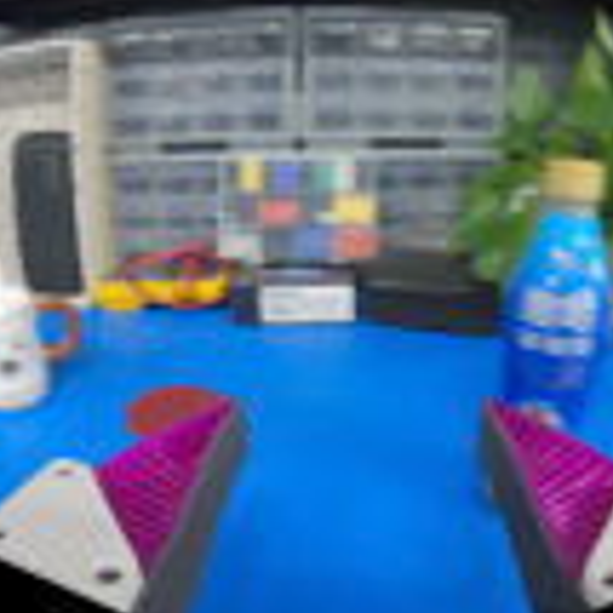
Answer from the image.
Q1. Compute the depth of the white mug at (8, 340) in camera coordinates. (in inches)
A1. About 14.5 in

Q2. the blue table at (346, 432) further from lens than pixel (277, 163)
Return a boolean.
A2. False

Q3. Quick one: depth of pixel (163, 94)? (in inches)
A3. About 24.4 in

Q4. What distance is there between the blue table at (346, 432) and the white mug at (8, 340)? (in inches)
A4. About 11.4 in

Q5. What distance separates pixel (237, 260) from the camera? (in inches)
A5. About 24.9 in

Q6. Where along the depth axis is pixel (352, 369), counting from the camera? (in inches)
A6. About 19.3 in

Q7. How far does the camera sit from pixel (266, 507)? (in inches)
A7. About 12.5 in

